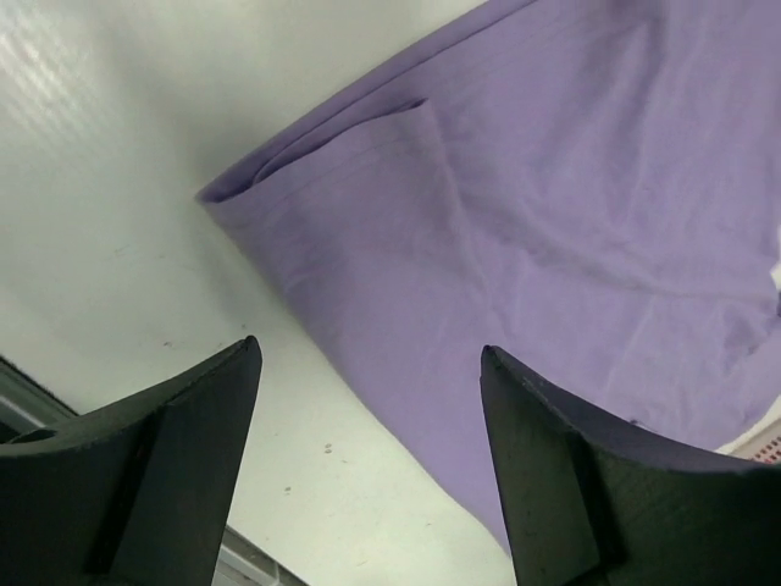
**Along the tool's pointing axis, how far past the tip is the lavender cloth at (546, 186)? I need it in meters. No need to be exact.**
about 0.14 m

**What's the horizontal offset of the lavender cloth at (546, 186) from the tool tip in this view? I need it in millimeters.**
right 94 mm

